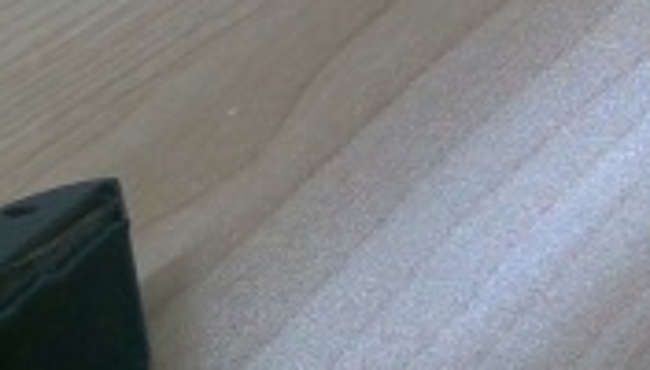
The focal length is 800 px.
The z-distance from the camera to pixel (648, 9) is 11 centimetres.
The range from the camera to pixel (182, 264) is 11 centimetres.
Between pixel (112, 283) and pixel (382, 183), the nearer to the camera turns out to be pixel (112, 283).
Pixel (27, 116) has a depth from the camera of 12 centimetres.
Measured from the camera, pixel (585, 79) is 11 centimetres away.
